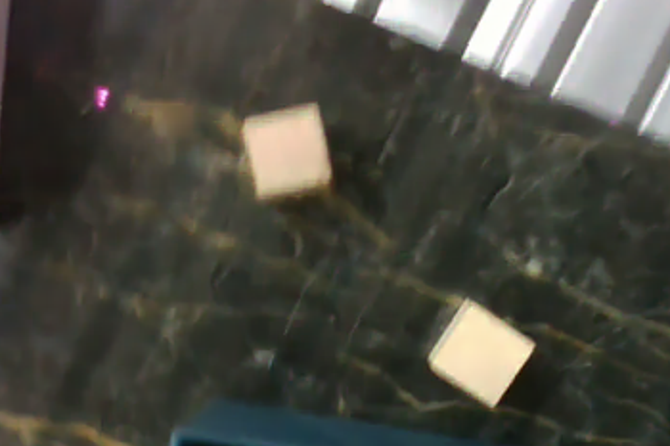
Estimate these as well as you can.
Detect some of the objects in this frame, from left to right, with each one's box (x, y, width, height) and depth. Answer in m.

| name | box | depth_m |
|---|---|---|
| wooden cube | [243, 103, 88, 98] | 0.330 |
| wooden cube | [429, 301, 105, 107] | 0.335 |

